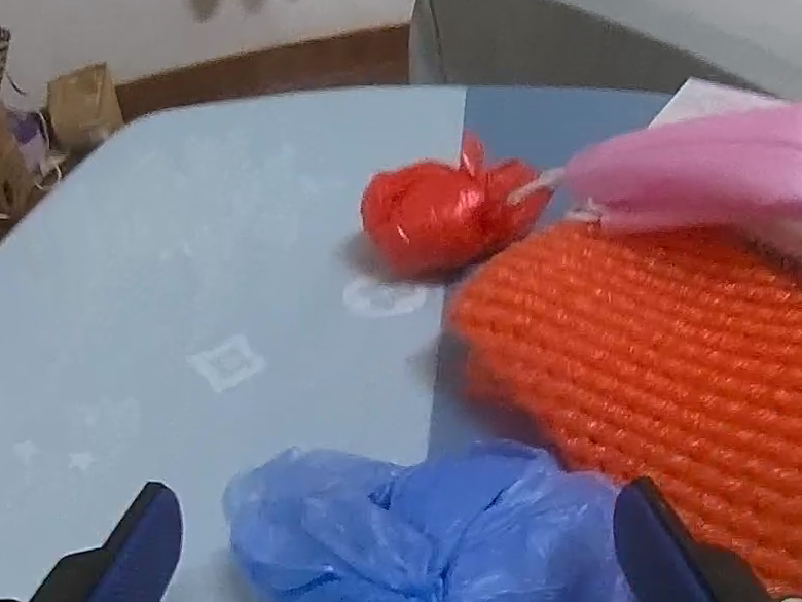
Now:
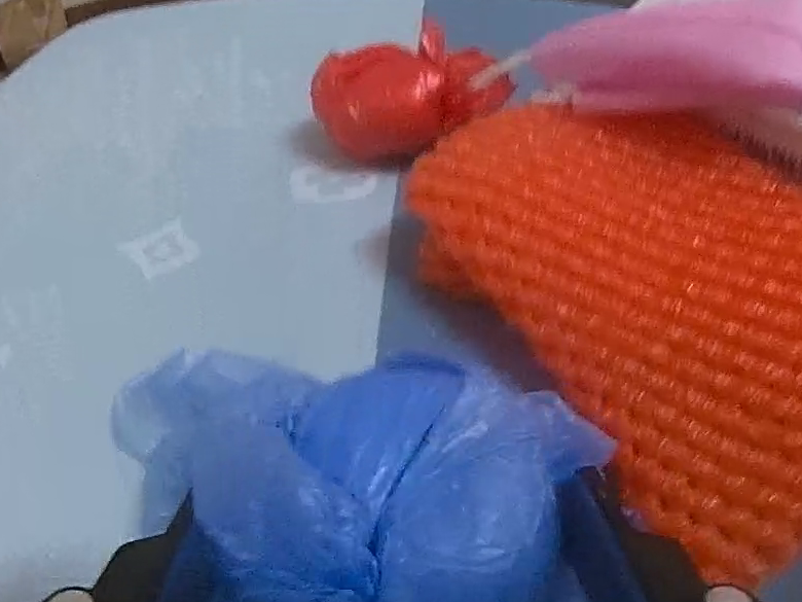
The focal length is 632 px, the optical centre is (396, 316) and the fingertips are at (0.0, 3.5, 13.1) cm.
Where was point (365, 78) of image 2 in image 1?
[411, 197]
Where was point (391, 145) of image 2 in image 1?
[437, 261]
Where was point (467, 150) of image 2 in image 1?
[505, 276]
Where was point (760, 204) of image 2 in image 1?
[773, 314]
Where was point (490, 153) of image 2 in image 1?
[527, 277]
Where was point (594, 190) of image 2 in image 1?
[622, 310]
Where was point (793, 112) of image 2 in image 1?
out of view
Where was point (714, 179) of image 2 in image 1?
[731, 292]
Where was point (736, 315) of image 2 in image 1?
[750, 422]
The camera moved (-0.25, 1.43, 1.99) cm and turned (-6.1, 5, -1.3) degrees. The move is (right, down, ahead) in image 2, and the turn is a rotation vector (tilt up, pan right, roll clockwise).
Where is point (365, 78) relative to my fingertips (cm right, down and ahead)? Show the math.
Match in image 1: (411, 197)
Lens distortion: too large to triangulate
Depth by eye: about 22.1 cm
Right of the camera: about -1.2 cm
Down from the camera: about -8.7 cm
Offset = (right, down, depth) - fingertips = (-1.2, -8.7, 22.1) - (0.0, 3.5, 13.1) = (-1.2, -12.2, 9.0) cm
Between the fingers? no
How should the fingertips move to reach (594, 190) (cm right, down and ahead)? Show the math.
Match in image 1: (622, 310)
Lens distortion: too large to triangulate
Depth by eye: about 16.4 cm
Right of the camera: about 5.4 cm
Down from the camera: about -3.4 cm
Offset = (right, down, depth) - fingertips = (5.4, -3.4, 16.4) - (0.0, 3.5, 13.1) = (5.4, -6.9, 3.3) cm
Between the fingers? no
